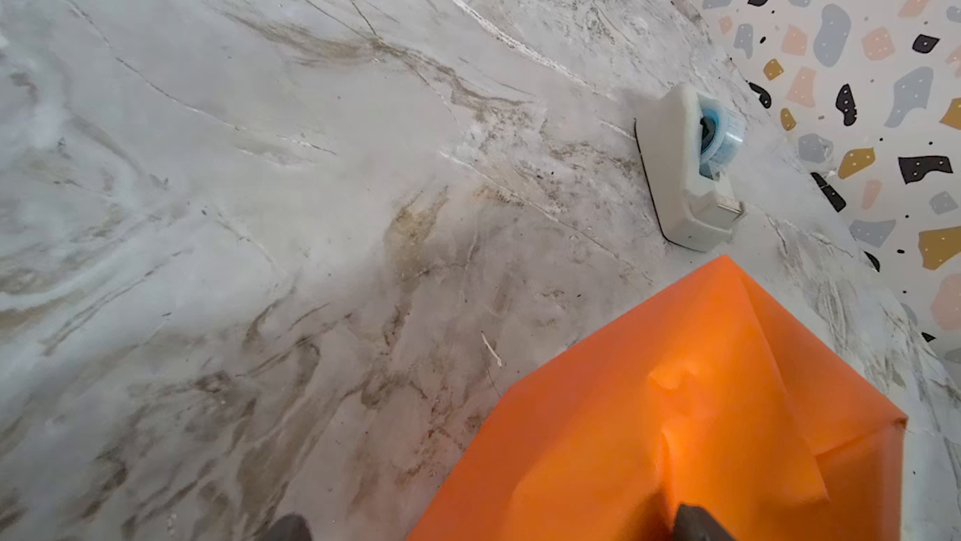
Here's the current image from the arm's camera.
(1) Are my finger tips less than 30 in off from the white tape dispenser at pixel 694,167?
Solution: yes
